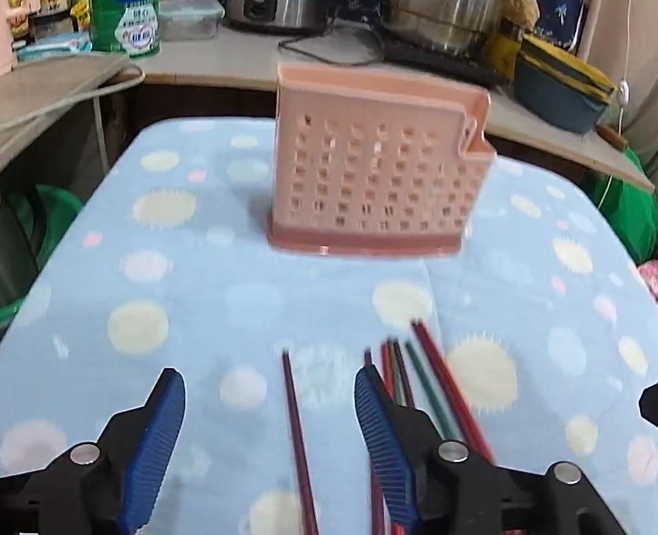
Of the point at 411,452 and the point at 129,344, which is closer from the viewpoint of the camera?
the point at 411,452

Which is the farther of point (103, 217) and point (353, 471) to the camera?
point (103, 217)

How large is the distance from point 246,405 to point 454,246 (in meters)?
0.246

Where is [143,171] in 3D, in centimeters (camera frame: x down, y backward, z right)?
(-10.7, -40.5, -20.2)

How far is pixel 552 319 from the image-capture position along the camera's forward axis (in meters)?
0.336

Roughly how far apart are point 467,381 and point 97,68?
600mm

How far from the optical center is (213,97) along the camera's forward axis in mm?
615

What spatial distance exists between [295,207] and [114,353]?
178 mm

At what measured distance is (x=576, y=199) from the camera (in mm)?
546

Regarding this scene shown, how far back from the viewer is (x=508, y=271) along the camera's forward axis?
0.375 metres

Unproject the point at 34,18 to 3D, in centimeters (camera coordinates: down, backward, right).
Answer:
(-52.9, -55.3, -58.5)

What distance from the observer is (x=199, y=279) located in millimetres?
307

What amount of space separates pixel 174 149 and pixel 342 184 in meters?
0.251

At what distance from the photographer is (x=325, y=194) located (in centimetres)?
31.5

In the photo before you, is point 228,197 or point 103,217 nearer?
point 103,217

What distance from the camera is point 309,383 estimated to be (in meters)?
0.260

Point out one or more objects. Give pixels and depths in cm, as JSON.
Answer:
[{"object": "spotted cloth", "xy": [168, 262], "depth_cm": 31.5}, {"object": "pink basket", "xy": [371, 169], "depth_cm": 30.0}]

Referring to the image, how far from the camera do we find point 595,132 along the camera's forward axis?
807 millimetres
